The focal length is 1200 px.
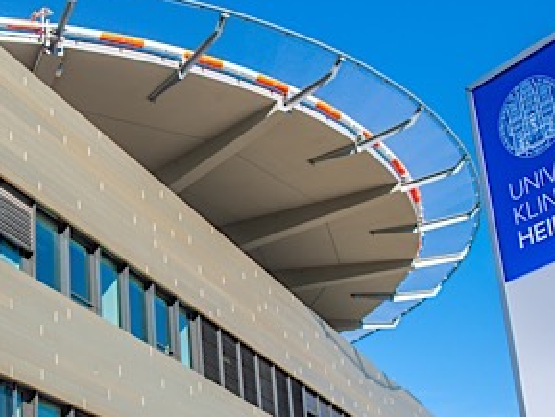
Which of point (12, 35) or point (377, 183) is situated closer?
point (12, 35)

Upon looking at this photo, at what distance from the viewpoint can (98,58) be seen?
23172 mm

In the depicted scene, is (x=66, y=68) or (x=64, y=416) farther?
(x=66, y=68)

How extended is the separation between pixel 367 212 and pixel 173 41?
425 inches

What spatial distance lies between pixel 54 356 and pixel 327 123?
10.5m

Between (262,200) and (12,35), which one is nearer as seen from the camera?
(12,35)

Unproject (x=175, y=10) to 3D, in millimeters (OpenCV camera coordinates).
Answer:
(-1920, -3754, 22678)

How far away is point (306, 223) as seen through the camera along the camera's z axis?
3133 cm

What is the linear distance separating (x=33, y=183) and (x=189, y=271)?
6229 millimetres

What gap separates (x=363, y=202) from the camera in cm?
3079

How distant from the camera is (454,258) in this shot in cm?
3646

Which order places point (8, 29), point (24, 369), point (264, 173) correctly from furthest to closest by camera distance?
point (264, 173), point (8, 29), point (24, 369)

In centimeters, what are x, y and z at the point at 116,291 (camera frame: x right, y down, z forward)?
(-290, 149, 2151)

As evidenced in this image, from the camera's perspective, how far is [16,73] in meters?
19.3

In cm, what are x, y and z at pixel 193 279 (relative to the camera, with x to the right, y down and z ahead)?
(-174, 146, 2474)

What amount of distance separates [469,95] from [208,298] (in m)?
18.7

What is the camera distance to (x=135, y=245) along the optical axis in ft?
73.1

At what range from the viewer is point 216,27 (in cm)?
2315

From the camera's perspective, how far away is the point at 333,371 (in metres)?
34.0

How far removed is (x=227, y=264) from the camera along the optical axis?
1058 inches

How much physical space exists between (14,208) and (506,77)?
42.1 feet

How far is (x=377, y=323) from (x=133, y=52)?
69.2 feet

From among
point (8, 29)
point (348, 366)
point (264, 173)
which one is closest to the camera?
point (8, 29)
